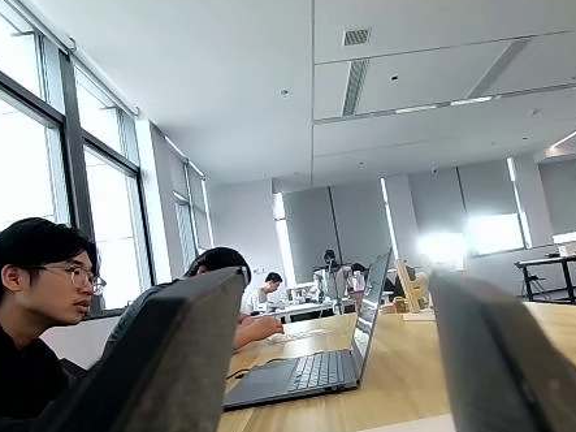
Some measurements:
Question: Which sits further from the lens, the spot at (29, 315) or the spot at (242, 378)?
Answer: My answer is the spot at (29, 315).

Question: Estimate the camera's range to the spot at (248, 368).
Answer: It's about 84.0 centimetres away.

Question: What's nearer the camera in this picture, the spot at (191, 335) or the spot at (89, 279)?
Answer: The spot at (191, 335) sits closer.

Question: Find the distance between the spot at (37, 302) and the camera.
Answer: Close to 87.7 centimetres.

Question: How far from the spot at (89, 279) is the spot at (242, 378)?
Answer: About 43.1 centimetres, straight-line.

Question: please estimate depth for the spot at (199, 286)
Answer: I'd say 8.1 centimetres.

